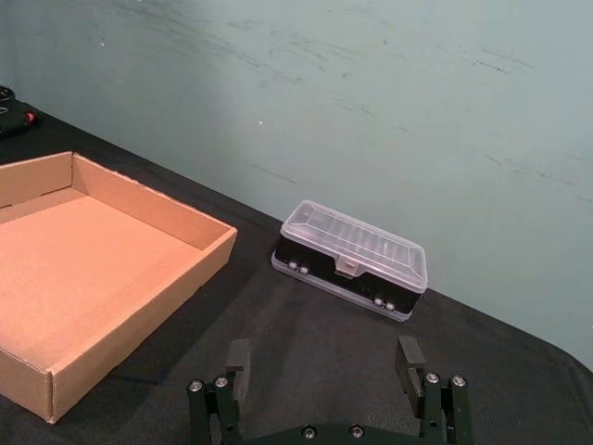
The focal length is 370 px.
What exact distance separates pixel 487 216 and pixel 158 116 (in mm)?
689

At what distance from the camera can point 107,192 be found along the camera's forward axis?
1.235 ft

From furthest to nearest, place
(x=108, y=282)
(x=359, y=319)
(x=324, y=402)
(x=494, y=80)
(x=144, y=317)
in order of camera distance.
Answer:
(x=494, y=80) → (x=359, y=319) → (x=108, y=282) → (x=324, y=402) → (x=144, y=317)

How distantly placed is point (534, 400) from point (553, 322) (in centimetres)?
40.6

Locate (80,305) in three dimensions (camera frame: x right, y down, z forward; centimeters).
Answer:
(-15.7, 6.0, 26.3)

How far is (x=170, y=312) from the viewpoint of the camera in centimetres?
27.6

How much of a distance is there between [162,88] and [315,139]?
1.144 ft

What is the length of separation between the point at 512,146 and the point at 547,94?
87 millimetres

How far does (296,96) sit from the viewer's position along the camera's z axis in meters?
0.677

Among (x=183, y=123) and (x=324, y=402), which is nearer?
(x=324, y=402)

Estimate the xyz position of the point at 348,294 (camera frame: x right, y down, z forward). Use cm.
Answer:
(5.4, 7.2, 37.2)

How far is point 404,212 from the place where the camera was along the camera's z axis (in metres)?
0.684

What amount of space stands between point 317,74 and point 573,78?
0.391 metres

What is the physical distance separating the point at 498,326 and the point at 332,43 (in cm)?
50.7

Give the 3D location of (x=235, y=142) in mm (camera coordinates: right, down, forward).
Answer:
(-123, -167, 751)

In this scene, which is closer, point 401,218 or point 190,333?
point 190,333

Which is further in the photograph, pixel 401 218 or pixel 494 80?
pixel 401 218

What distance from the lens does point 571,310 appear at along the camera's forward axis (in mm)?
642

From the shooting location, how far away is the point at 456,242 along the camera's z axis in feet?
2.199

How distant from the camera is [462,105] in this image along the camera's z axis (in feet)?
1.937

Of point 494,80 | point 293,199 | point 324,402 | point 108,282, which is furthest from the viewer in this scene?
point 293,199

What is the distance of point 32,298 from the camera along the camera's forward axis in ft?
0.839

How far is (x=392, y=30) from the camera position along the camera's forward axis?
23.12 inches
